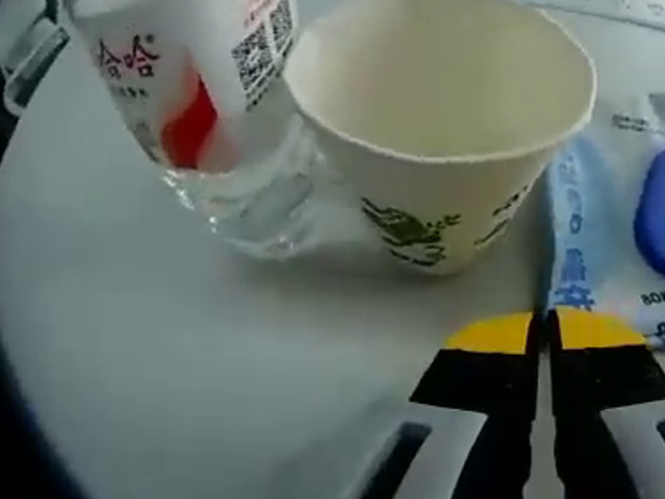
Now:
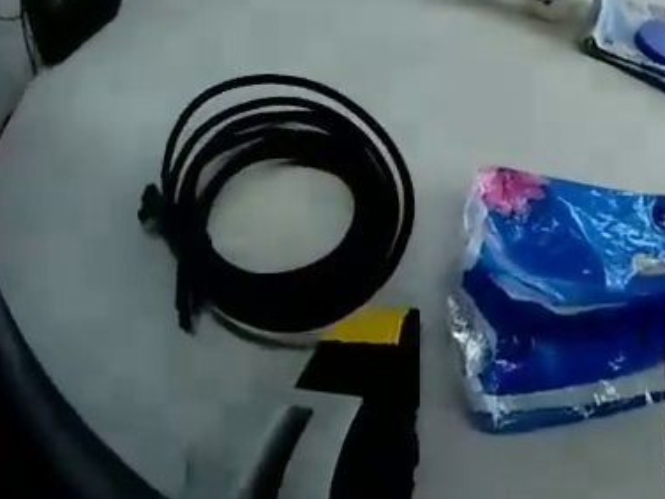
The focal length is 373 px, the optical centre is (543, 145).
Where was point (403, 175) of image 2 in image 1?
out of view
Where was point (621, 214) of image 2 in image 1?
out of view
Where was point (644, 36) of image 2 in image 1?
[654, 229]
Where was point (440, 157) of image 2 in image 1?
out of view
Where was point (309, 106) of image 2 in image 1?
out of view
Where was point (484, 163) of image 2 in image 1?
out of view
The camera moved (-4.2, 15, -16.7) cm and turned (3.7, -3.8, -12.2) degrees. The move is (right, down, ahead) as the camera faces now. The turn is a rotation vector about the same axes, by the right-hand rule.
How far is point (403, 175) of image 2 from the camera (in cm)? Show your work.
Match in image 1: out of view, so can't triangulate
Depth by eye ≈ 15.3 cm
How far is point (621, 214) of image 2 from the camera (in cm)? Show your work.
Match in image 1: out of view, so can't triangulate
Depth by eye ≈ 17.8 cm
